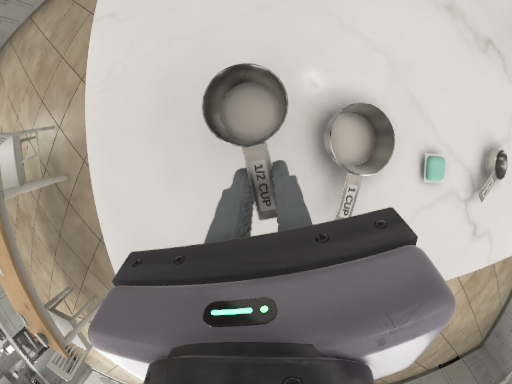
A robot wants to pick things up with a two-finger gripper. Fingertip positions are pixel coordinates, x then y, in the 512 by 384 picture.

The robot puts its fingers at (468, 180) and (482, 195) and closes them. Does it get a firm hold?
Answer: Yes

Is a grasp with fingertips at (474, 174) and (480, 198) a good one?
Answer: Yes

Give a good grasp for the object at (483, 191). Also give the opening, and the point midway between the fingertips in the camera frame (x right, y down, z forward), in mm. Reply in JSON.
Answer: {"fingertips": [[473, 178], [478, 200]], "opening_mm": 50, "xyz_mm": [394, -4, 252]}

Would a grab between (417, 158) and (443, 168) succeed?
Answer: Yes

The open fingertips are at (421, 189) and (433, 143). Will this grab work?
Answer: Yes

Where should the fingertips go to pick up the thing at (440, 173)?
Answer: [[427, 188], [434, 147]]

